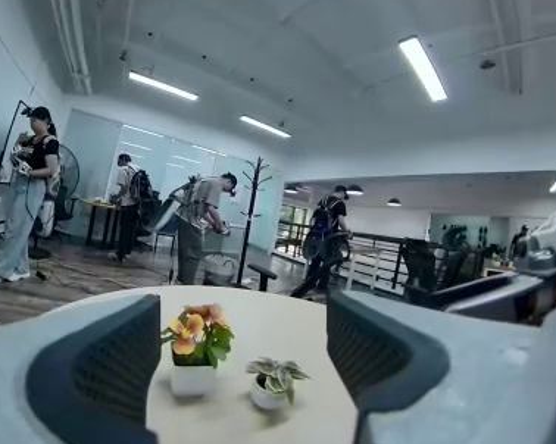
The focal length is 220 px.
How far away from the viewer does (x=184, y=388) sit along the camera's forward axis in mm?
288

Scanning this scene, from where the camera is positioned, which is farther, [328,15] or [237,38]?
[237,38]

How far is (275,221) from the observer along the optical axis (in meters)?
5.658

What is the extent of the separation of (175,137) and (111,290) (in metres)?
3.465

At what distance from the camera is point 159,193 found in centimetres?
381.5

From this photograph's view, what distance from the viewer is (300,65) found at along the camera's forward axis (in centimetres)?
328.4

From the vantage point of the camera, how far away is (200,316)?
12.12 inches

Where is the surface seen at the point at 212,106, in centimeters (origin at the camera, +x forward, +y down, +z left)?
(462.5, -272.2, 151.6)

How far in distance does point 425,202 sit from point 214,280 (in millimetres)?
4268

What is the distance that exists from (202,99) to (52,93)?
311.9cm

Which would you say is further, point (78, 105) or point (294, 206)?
point (294, 206)

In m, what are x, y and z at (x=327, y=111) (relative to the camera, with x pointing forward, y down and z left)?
(4.749, -2.544, -1.204)

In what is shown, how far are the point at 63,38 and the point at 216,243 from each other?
15.082 feet

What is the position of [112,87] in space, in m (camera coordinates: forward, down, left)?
(3.163, -2.617, 3.268)

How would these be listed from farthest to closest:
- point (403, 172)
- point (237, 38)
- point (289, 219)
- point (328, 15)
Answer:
point (289, 219) → point (403, 172) → point (237, 38) → point (328, 15)

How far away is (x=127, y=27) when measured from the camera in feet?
5.343

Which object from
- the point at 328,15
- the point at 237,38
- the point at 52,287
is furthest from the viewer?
the point at 237,38

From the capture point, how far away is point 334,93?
4.002 meters

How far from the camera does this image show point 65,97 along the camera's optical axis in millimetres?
2606

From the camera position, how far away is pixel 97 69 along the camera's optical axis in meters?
2.851

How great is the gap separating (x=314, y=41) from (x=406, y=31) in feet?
4.402

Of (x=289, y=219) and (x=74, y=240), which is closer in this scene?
(x=74, y=240)

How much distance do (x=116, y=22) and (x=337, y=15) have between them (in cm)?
338.7
